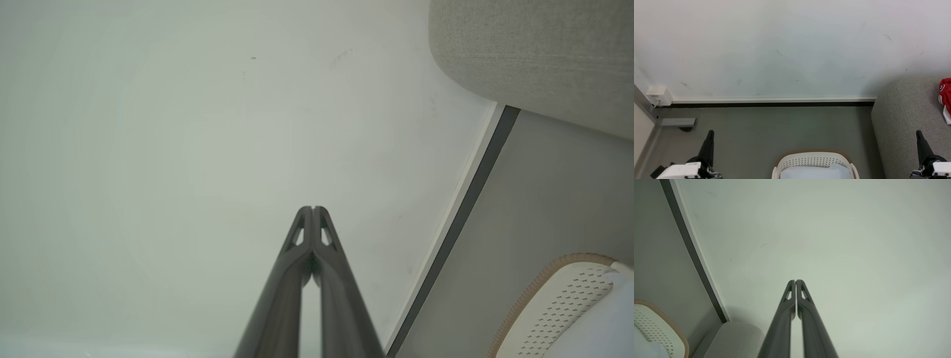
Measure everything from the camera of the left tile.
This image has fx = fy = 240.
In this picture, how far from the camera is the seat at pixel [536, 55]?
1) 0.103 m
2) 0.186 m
2

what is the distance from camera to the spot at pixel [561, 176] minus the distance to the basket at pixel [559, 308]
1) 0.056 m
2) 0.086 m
2

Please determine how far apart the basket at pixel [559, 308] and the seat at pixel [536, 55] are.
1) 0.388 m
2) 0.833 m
1

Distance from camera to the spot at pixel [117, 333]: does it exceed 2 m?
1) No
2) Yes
1

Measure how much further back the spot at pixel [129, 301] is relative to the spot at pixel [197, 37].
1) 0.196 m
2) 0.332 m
2

